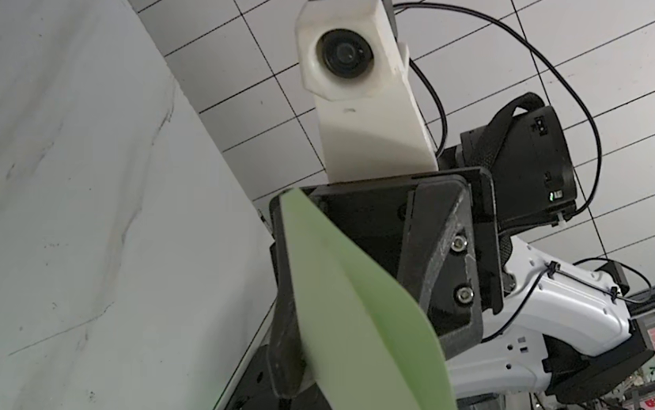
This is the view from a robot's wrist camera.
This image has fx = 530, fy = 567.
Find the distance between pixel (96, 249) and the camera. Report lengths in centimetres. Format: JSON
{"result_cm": 55}
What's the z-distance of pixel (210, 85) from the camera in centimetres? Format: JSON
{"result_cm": 79}
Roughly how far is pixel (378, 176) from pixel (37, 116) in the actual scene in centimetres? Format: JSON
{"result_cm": 43}
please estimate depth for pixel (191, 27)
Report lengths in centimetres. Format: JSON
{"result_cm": 76}
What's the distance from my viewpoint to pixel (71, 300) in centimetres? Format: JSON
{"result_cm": 51}
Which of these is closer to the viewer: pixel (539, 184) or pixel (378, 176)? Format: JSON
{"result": "pixel (378, 176)"}
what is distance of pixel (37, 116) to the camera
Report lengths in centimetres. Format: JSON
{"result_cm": 54}
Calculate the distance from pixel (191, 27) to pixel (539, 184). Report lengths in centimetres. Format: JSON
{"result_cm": 59}
